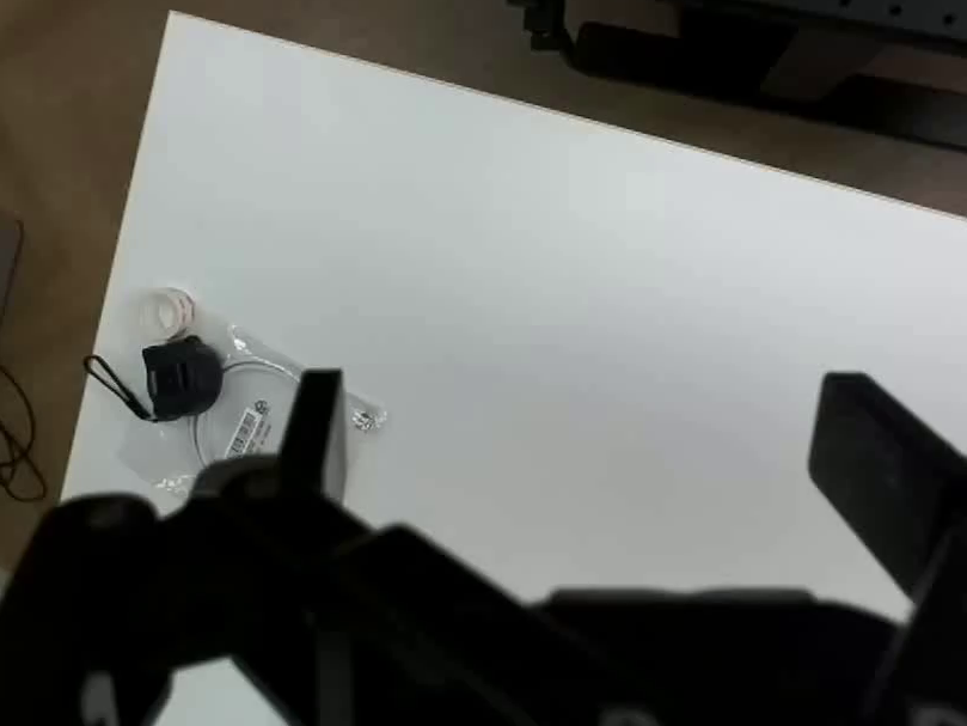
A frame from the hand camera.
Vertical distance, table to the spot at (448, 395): 0.000 m
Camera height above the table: 0.660 m
